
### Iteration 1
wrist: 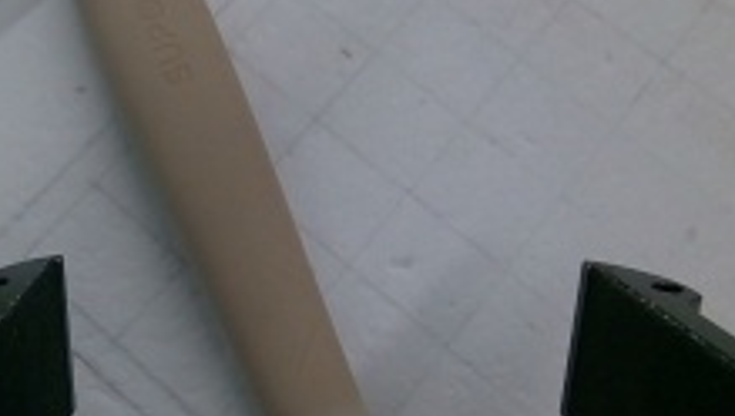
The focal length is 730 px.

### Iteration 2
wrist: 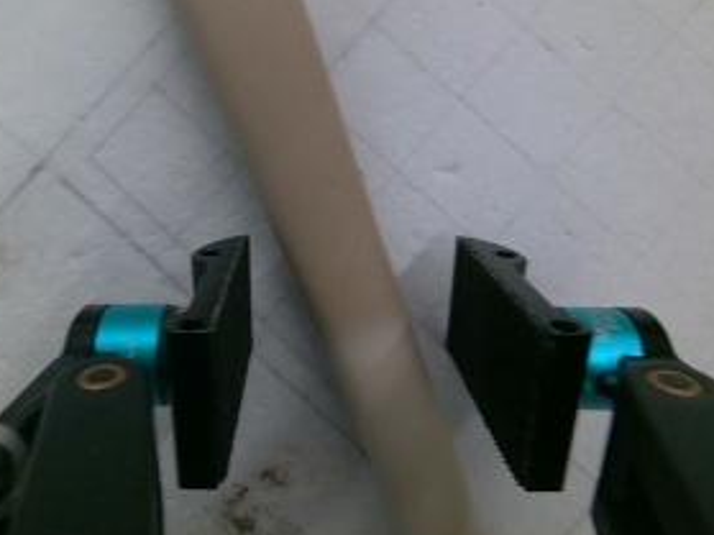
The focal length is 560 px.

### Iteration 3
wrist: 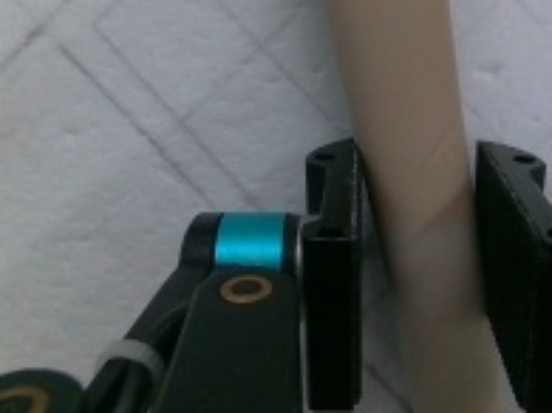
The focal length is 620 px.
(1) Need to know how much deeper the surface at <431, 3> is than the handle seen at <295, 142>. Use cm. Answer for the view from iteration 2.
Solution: Depth difference is 3.2 cm.
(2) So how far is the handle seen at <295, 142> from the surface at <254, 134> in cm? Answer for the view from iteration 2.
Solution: I'd say 0.7 cm.
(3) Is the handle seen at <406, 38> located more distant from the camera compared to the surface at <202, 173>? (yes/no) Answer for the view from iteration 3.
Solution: no
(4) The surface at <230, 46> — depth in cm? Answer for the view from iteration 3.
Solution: That's 11.1 cm.
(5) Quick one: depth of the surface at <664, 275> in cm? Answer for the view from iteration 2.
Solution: 11.6 cm.
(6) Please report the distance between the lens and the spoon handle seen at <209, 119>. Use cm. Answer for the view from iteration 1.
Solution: Depth: 13.0 cm.
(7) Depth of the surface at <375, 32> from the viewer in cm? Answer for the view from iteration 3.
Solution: I'd say 7.9 cm.
